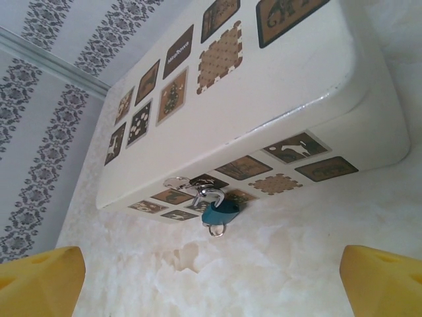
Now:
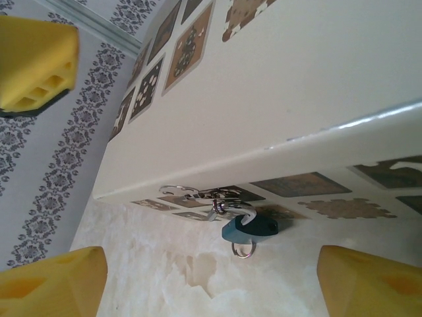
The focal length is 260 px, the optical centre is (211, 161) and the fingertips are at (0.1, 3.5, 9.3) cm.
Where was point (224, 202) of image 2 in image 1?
[204, 188]
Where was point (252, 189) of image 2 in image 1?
[220, 177]
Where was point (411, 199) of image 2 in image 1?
[301, 169]
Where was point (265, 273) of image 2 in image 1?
[234, 241]
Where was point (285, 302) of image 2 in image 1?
[249, 255]
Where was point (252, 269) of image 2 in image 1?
[225, 242]
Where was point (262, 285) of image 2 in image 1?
[233, 250]
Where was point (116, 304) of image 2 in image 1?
[108, 313]
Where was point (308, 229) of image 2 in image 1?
[258, 205]
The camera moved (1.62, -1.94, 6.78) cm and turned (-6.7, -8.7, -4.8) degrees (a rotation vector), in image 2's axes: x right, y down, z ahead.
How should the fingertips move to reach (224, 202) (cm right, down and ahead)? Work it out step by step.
In image 1: (204, 188)
Lens distortion: small
Without the rotation = (204, 188) rotated by (6.7, 8.7, 4.8) degrees = (243, 159)
Parallax in y = 159 - 202 = -43 px
Pixels from centre = 159 - 161 = -2 px
Depth = (focal length * move down - pixels from centre * move ahead) / parallax = (260 * (-1.94) - (-2) * 6.78) / (-43) = (-504.4 - (-13.56)) / (-43) = -490.84 / (-43) = 11.4 cm
Right of the camera = (x - centre x) * depth / focal length = (224 - 211) * 11.4 / 260 = 0.6 cm
Down from the camera = (y - centre y) * depth / focal length = (202 - 161) * 11.4 / 260 = 1.8 cm
Offset = (right, down, depth) - fingertips = (0.6, 1.8, 11.4) - (0.1, 3.5, 9.3) = (0.5, -1.7, 2.1) cm
Would closing now pinch that exact spot? no
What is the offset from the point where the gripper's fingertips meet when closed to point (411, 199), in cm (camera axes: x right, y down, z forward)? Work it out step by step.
In image 1: (301, 169)
Lens distortion: small
Without the rotation = (301, 169) rotated by (6.7, 8.7, 4.8) degrees = (348, 148)
Parallax in x = 348 - 411 = -63 px
Pixels from centre = 348 - 211 = 137 px
Depth = (focal length * move right - pixels from centre * move ahead) / parallax = (260 * 1.62 - 137 * 6.78) / (-63) = (421.2 - 928.86) / (-63) = -507.66 / (-63) = 8.1 cm
Right of the camera = (x - centre x) * depth / focal length = (411 - 211) * 8.1 / 260 = 6.2 cm
Down from the camera = (y - centre y) * depth / focal length = (199 - 161) * 8.1 / 260 = 1.2 cm
Offset = (right, down, depth) - fingertips = (6.2, 1.2, 8.1) - (0.1, 3.5, 9.3) = (6.1, -2.3, -1.2) cm
Would closing now pinch that exact spot? no
